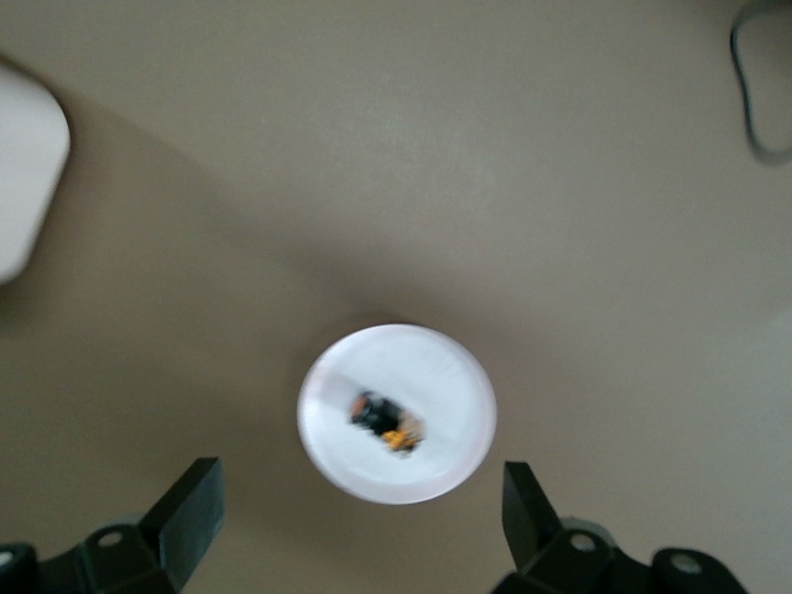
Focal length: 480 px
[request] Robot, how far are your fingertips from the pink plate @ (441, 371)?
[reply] 308 mm
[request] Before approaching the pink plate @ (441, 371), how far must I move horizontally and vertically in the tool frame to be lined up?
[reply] right 55 mm / down 46 mm
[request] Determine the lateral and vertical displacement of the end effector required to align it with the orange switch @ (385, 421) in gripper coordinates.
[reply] right 1 mm / down 85 mm
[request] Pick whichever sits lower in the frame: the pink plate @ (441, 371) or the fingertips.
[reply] the fingertips
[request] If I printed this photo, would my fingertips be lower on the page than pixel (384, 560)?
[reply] no
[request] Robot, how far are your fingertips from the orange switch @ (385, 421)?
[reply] 285 mm
